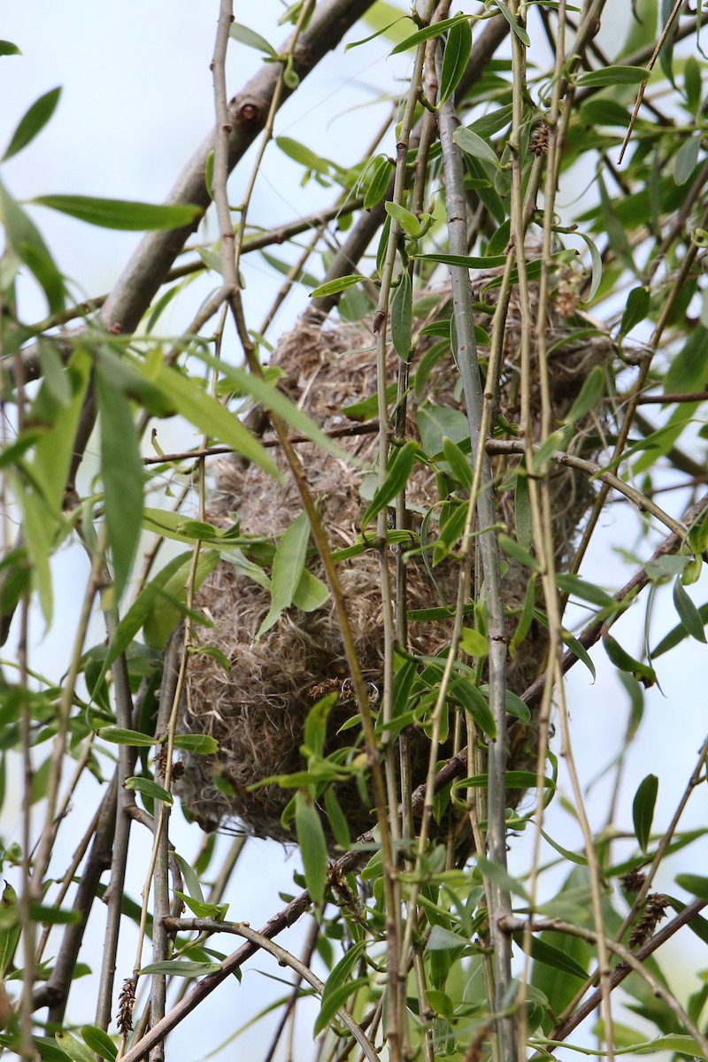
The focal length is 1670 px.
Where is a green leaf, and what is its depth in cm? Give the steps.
Location: (119, 477)
Edge pixels: (97, 365), (119, 598)
Apparent size = √((119 - 97)² + (598 - 365)²) = 234 px
Physical size ≈ 6.0 cm
Depth = focal length · physical size / apparent size = 1670 · 6.0 / 234 = 42.8 cm
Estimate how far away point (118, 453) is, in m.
0.429
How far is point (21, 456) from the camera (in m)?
0.419
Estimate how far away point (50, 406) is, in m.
0.425
